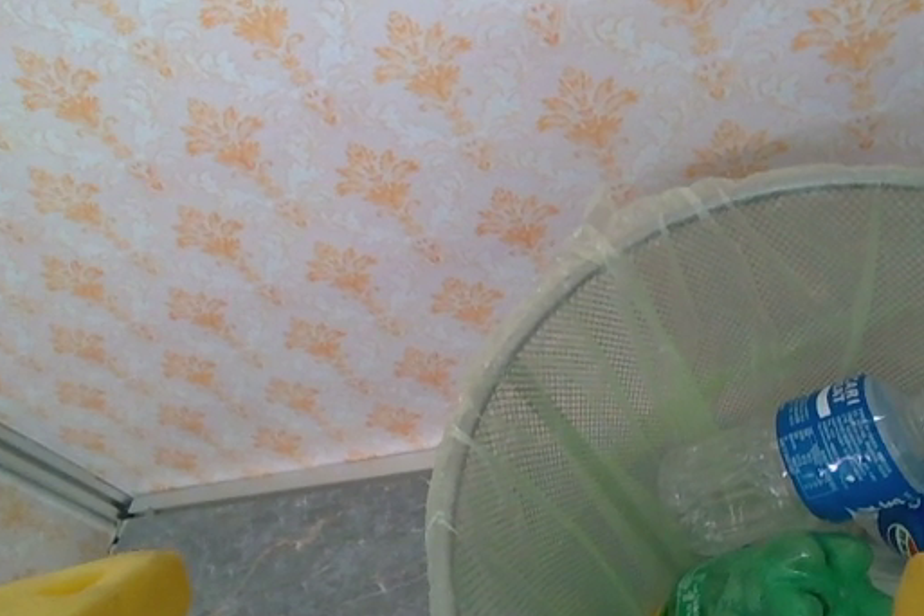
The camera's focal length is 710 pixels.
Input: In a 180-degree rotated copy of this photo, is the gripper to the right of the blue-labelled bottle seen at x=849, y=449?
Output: yes
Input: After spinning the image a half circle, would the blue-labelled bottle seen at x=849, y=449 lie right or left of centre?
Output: left
